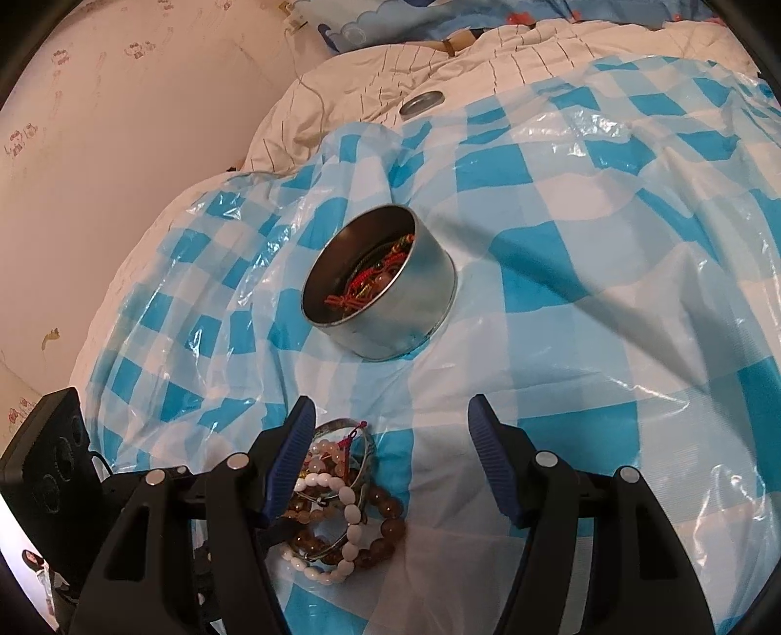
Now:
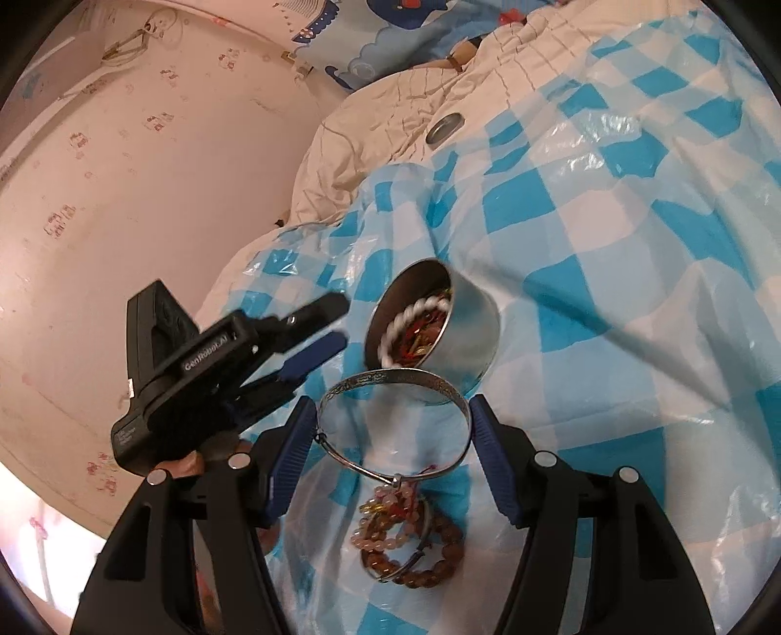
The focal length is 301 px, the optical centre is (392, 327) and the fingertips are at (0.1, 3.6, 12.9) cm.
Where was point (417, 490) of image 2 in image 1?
[350, 455]
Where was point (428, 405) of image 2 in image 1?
[367, 361]
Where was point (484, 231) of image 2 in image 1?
[454, 189]
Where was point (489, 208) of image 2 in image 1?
[461, 171]
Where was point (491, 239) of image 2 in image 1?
[459, 198]
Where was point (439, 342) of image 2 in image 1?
[388, 291]
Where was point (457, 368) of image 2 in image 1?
[405, 321]
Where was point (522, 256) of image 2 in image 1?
[492, 217]
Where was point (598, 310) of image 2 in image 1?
[576, 273]
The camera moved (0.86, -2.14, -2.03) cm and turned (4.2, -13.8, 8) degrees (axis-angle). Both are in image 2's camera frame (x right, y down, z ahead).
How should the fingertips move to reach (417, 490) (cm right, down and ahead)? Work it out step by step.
In image 1: (350, 455)
Lens distortion: too large to triangulate
Depth by eye ≈ 17.4 cm
Right of the camera ≈ 1.6 cm
Down from the camera ≈ 10.5 cm
Offset = (right, down, depth) − fingertips = (1.6, 10.5, 17.4) − (0.1, 3.6, 12.9) = (1.5, 6.9, 4.5) cm
Between the fingers? no
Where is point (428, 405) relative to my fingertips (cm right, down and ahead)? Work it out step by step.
In image 1: (367, 361)
Lens distortion: too large to triangulate
Depth by eye ≈ 22.1 cm
Right of the camera ≈ 2.7 cm
Down from the camera ≈ 5.9 cm
Offset = (right, down, depth) − fingertips = (2.7, 5.9, 22.1) − (0.1, 3.6, 12.9) = (2.6, 2.3, 9.2) cm
Between the fingers? no
